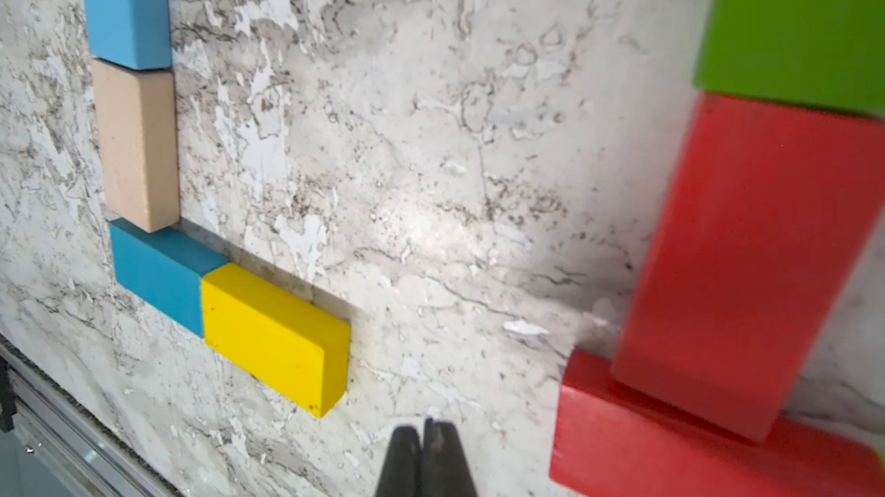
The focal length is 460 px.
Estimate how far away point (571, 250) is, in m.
0.114
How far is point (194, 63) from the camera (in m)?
0.165
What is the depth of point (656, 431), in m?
0.100
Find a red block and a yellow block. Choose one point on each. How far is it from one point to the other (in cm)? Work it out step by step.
Red block: at (786, 175), depth ~ 7.7 cm
Yellow block: at (288, 343), depth ~ 15.7 cm
Offset across the image ~ 11.7 cm
Depth offset = 15.7 - 7.7 = 8.0 cm
Total distance = sqrt(offset across the image**2 + depth offset**2) = sqrt(11.7**2 + 8.0**2) = 14.2 cm
